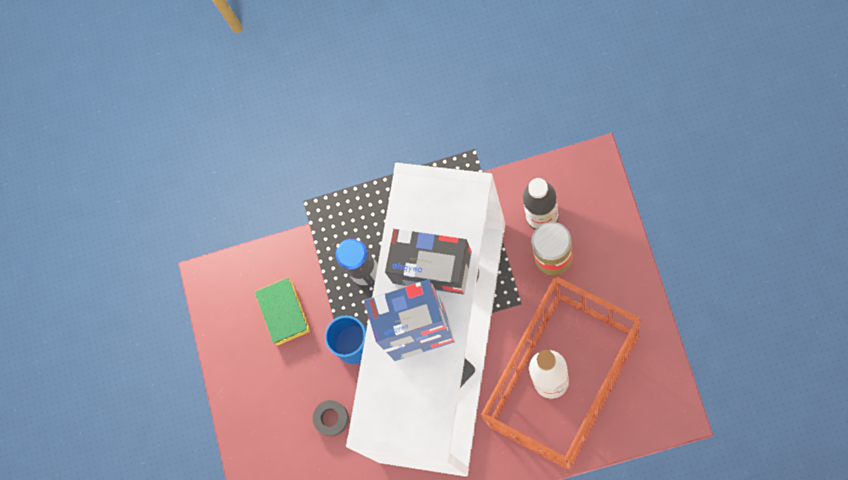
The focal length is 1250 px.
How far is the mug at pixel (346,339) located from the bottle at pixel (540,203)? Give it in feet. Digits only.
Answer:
1.4
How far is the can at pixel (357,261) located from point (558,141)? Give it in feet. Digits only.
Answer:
3.4
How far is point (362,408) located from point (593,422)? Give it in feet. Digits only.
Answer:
1.5
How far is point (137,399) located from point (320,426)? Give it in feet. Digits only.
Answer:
3.2
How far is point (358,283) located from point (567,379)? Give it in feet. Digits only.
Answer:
1.4
